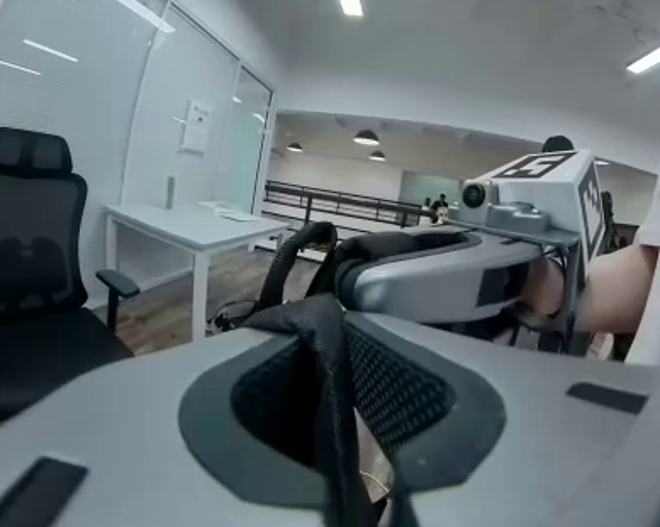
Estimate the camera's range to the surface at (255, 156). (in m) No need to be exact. 3.00
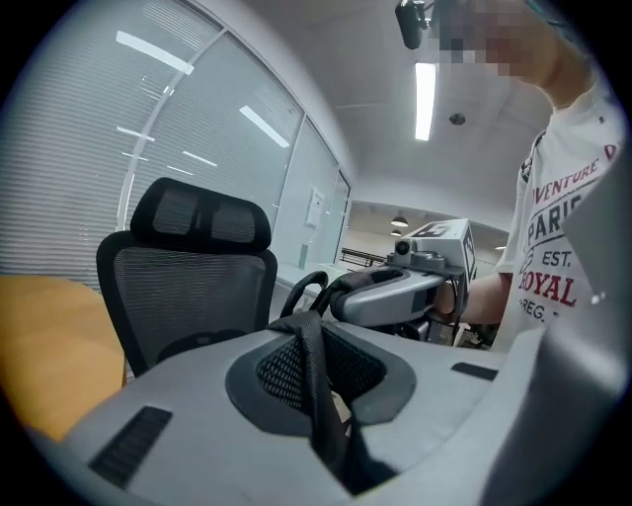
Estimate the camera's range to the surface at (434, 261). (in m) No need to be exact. 0.13
